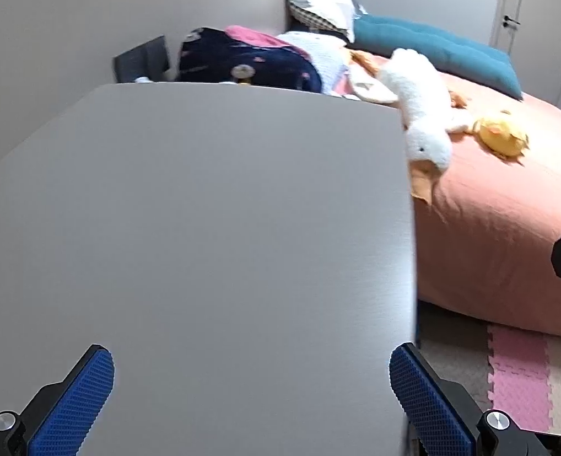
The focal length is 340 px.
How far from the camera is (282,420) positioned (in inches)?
5.95

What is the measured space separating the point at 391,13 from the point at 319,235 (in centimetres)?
288.3

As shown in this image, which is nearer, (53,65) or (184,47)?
(53,65)

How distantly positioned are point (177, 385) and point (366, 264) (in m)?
0.146

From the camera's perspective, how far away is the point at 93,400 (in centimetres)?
8.5

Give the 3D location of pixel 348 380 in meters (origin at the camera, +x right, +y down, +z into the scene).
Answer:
(0.038, 0.081, 0.169)

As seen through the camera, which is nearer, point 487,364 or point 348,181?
point 348,181

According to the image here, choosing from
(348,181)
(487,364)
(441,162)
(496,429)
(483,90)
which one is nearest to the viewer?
(496,429)

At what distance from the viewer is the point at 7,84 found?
315 millimetres

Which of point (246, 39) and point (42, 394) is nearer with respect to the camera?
point (42, 394)

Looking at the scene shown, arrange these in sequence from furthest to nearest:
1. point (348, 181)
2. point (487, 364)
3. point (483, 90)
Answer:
point (483, 90) > point (487, 364) > point (348, 181)

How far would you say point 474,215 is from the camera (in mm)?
801

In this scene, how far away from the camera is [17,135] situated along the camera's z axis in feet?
1.186

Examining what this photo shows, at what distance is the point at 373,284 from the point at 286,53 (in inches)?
22.84

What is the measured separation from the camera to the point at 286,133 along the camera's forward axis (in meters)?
0.358

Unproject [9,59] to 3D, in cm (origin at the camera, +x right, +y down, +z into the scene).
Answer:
(-35.0, -23.9, 30.3)

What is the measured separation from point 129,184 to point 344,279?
205 millimetres

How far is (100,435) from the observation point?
134mm

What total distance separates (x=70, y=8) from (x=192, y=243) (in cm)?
46.5

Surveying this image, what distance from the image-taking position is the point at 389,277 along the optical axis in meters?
0.222

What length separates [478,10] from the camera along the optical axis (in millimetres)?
2067

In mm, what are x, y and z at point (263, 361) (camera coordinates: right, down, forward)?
(-9, 73, 175)

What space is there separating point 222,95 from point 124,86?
0.191 metres
